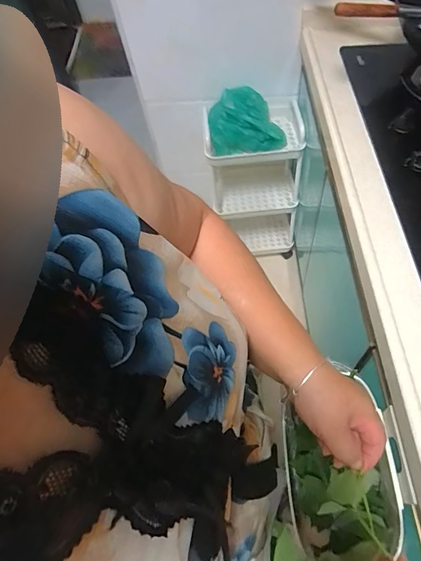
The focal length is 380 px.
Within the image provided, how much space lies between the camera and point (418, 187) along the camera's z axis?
2.923ft

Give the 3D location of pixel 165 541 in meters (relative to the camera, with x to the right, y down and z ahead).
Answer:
(-0.023, 0.148, 0.228)

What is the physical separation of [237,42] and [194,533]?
1222 millimetres

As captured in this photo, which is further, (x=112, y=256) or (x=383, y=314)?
(x=383, y=314)

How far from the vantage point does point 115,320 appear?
0.748ft

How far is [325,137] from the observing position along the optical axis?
75.9cm

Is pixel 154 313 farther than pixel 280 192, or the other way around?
pixel 280 192

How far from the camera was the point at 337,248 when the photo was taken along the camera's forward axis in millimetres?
1439

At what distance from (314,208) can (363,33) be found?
0.56 meters

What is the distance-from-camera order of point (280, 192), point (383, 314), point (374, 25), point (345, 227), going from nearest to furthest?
point (383, 314)
point (345, 227)
point (374, 25)
point (280, 192)

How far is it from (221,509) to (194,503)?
2.5cm

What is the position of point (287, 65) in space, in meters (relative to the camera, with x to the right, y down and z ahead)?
(0.232, -0.643, 1.072)

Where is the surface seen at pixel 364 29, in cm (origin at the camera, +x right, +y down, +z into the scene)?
(41.1, -66.9, 92.4)

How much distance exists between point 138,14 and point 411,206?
100.7 cm

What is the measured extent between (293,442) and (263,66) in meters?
1.05

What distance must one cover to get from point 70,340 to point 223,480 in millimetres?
145

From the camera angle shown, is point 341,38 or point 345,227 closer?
point 345,227

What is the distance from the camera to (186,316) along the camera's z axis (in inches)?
10.61

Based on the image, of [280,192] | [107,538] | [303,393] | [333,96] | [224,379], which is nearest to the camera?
[107,538]

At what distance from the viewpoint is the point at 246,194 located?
136.4 cm

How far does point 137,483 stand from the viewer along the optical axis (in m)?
0.22

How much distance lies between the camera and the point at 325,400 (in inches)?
13.57

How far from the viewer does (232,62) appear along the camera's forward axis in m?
1.15
